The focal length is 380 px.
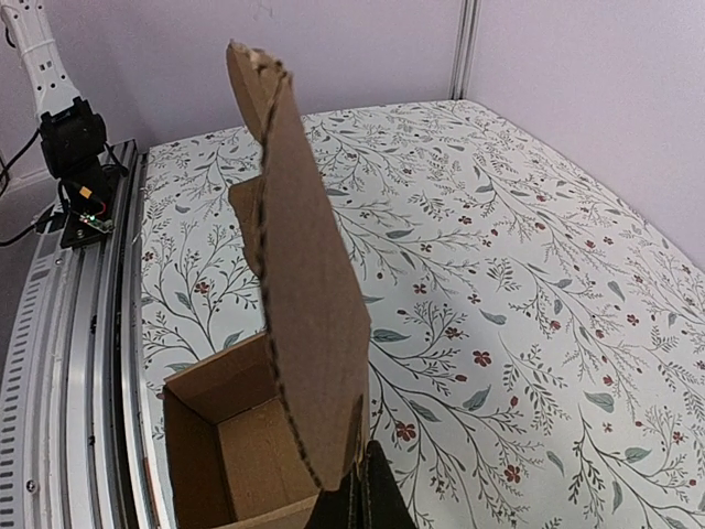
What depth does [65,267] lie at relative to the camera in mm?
359

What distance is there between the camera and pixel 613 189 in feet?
1.762

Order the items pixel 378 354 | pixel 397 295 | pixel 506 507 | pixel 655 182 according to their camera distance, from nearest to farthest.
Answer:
pixel 506 507
pixel 378 354
pixel 397 295
pixel 655 182

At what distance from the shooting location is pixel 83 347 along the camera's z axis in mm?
287

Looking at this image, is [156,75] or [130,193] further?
[156,75]

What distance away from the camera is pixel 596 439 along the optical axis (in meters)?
0.241

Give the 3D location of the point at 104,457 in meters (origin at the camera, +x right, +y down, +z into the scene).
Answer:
(-0.193, 0.151, 0.219)

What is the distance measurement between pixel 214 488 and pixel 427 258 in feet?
0.979

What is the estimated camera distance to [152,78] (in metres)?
0.549

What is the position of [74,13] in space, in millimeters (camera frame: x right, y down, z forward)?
(-464, -412, 405)

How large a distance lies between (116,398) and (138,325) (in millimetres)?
76

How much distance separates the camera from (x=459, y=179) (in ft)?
1.713

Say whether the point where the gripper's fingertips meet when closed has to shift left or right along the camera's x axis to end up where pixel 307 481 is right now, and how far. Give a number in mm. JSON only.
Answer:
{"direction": "left", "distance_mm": 31}

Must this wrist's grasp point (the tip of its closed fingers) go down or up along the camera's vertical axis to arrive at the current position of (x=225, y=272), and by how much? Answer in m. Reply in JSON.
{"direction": "up", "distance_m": 0.042}

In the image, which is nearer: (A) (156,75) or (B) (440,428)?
(B) (440,428)

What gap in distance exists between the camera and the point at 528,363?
0.985 feet

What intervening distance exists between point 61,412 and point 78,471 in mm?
59

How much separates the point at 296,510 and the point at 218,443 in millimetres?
114

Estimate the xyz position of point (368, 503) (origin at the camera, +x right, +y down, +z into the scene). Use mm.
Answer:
(3, 48, 64)

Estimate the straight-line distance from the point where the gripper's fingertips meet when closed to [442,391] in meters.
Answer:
0.207

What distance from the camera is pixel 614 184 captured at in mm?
531

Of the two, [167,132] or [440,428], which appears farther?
[167,132]

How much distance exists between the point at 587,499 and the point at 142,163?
72.8cm

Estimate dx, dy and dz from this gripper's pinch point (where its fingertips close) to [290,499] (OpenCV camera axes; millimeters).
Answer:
(-42, 99, 111)

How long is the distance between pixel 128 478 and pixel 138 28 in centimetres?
64.9

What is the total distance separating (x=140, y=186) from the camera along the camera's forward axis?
19.45 inches

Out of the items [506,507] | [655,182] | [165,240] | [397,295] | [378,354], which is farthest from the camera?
[655,182]
